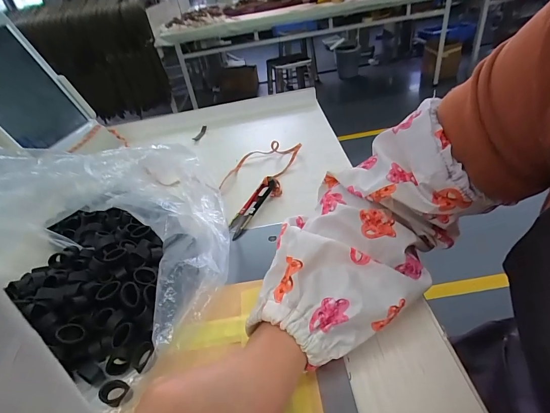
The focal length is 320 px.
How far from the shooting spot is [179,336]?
264 mm

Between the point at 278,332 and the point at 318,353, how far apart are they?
0.028 m

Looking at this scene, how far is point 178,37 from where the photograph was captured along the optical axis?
2.339 metres

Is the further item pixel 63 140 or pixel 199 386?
pixel 63 140

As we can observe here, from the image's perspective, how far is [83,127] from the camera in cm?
54.3

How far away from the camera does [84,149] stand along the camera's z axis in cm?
53.4

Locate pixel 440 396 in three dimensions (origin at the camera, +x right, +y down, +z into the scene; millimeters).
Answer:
(108, 124, 211)

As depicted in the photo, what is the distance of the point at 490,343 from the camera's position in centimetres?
37.7

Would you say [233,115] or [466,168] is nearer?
[466,168]

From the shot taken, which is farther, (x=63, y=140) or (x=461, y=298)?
(x=63, y=140)

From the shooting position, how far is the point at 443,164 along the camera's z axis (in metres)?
0.222

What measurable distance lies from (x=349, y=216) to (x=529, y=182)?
0.118 m

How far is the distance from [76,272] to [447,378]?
0.316 meters

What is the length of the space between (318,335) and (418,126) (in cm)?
16.5

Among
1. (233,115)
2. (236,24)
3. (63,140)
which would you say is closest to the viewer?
(63,140)

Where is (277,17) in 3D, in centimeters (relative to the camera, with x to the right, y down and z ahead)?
(1.7, -130.7, 223.8)

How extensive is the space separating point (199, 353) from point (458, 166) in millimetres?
236

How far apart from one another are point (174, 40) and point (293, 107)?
7.011 ft

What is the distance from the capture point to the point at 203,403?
16.8 centimetres

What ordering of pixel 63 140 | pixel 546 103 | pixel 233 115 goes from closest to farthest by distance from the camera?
1. pixel 546 103
2. pixel 63 140
3. pixel 233 115

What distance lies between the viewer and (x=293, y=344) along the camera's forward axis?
0.199 meters

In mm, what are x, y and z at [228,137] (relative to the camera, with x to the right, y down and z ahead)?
(-84, -125, 586)

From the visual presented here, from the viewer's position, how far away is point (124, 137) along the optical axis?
0.608m
